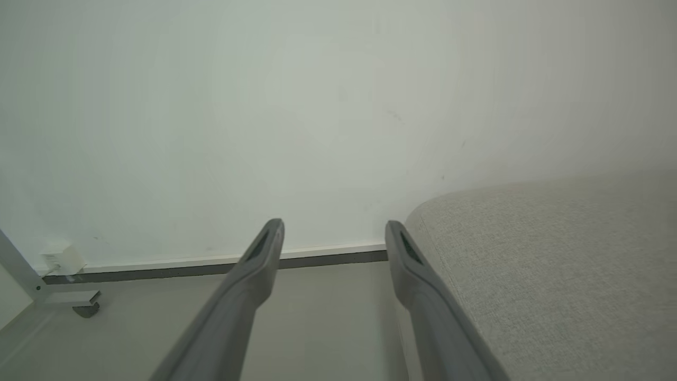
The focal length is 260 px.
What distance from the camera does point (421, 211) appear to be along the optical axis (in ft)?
1.357

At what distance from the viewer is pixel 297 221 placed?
721 mm

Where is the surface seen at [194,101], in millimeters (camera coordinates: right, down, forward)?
(-317, -245, 566)

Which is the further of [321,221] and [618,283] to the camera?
[321,221]

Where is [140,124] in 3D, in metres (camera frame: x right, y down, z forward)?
(-0.461, -0.205, 0.591)

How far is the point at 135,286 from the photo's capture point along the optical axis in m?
0.819

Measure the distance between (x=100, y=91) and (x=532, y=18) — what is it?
917mm

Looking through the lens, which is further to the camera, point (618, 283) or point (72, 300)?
point (72, 300)

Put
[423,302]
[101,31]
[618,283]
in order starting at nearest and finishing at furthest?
1. [423,302]
2. [618,283]
3. [101,31]

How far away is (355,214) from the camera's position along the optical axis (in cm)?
70.7

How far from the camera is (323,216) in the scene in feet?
2.336

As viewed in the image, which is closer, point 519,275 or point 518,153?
point 519,275

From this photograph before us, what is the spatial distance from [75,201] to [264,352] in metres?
0.679

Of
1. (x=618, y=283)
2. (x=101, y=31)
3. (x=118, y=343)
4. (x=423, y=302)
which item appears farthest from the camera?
(x=118, y=343)

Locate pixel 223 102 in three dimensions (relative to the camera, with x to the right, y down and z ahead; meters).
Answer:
(-0.252, -0.241, 0.566)

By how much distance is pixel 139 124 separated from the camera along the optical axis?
591mm

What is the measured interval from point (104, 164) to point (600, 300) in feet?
3.104

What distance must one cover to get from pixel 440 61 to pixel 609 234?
43.0 centimetres

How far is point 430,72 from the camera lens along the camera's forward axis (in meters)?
0.527

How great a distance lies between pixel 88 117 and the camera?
1.911 ft

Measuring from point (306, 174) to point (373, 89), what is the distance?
252 mm

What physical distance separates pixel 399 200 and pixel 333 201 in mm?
176

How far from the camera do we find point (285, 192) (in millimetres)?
676
